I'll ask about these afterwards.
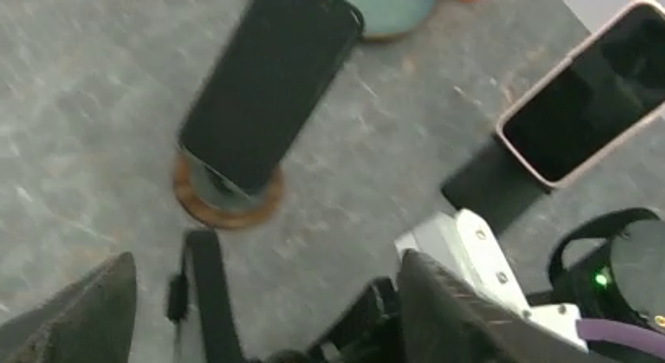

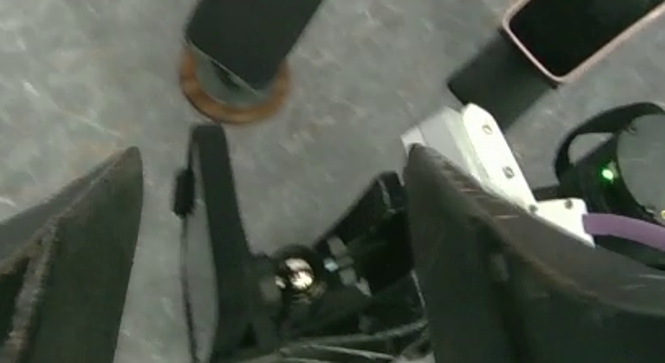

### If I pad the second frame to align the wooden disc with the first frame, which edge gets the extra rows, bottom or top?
top

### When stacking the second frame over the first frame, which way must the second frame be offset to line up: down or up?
down

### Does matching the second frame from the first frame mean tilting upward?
no

